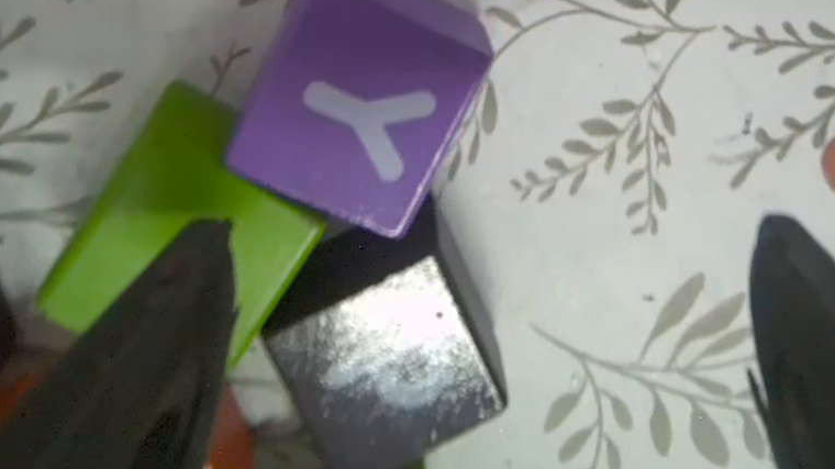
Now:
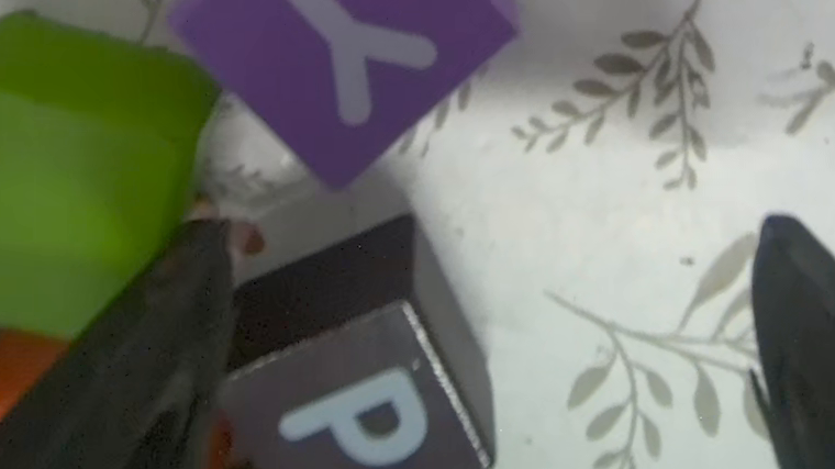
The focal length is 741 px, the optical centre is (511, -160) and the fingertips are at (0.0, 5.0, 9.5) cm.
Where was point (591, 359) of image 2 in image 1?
[566, 386]
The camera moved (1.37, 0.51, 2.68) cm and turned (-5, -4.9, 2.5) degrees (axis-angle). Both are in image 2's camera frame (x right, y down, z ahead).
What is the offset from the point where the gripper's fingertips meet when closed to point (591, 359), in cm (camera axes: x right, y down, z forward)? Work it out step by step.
Same point in image 1: (566, 386)
Lens distortion: small, but non-square pixels can throw off triangulation
Depth by eye ≈ 12.0 cm
Right of the camera ≈ 1.3 cm
Down from the camera ≈ 7.9 cm
From the fingertips = (right, down, depth) − fingertips = (1.3, 7.9, 12.0) − (0.0, 5.0, 9.5) = (1.3, 2.9, 2.5) cm
Between the fingers? no
